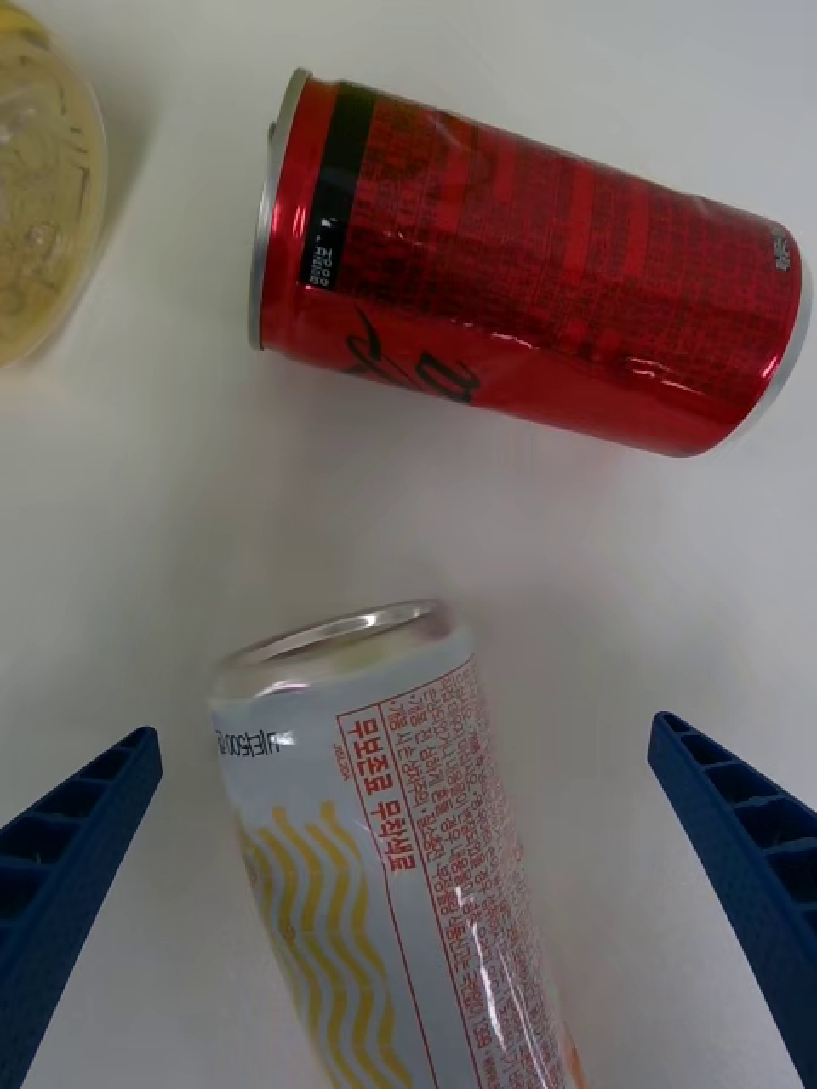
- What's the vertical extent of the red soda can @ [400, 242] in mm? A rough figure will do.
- Roughly 52 mm.
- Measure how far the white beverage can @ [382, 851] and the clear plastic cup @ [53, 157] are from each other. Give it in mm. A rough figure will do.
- Roughly 133 mm.
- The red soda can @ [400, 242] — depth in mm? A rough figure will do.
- Roughly 114 mm.
